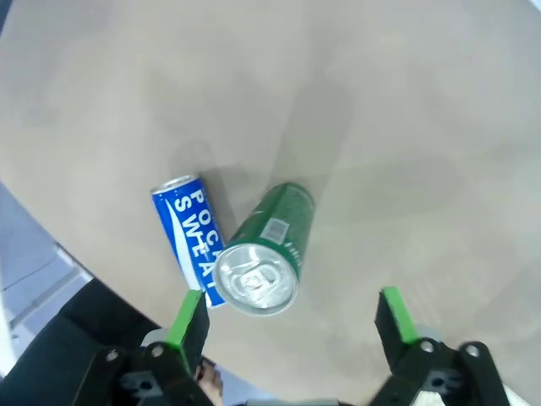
straight-line distance the blue can near x=190, y=236 to the green can near x=264, y=250: 0.131 m
which nearer the green can near x=264, y=250 or the blue can near x=190, y=236: the green can
estimated depth of the point at x=242, y=46: 0.250 m
far object the point at x=245, y=370 vs the point at x=428, y=56: the point at x=245, y=370
the point at x=217, y=200 minus the point at x=248, y=235 depth: 0.126 m
